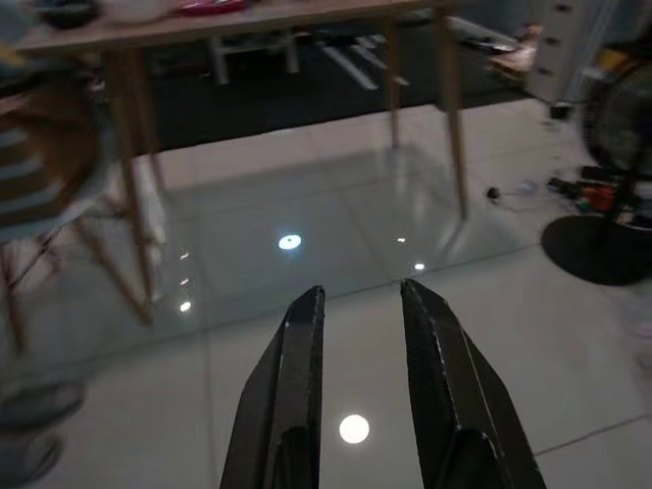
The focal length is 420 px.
1. I want to know how far the spot at pixel <634, 350> is from the camera.
around 965 mm
2. The spot at pixel <605, 118> further away than the spot at pixel <116, 48>? Reply YES or NO.
YES
3. For this image, determine the depth of the spot at pixel <24, 159>.
around 759 mm
